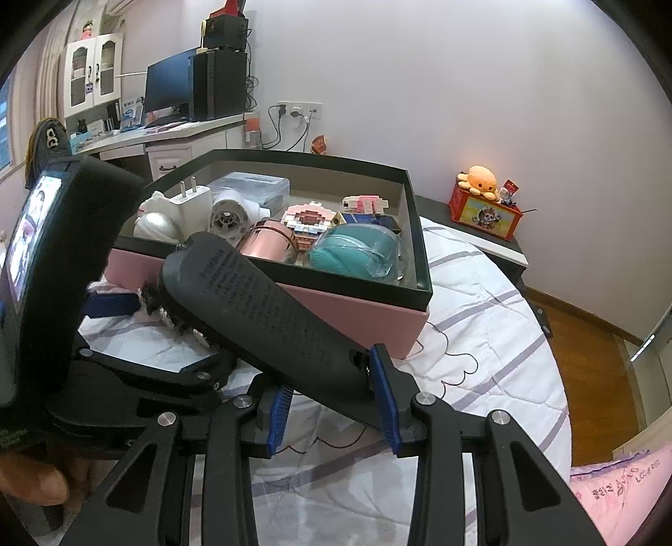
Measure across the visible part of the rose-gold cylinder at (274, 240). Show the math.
Real span ≈ 4.0 cm
Endpoints: (245, 235), (297, 244)
Span in pixels = √((297 - 245)² + (244 - 235)²) = 53 px
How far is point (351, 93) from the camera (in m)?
0.98
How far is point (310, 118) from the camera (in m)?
1.11
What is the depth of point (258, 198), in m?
0.24
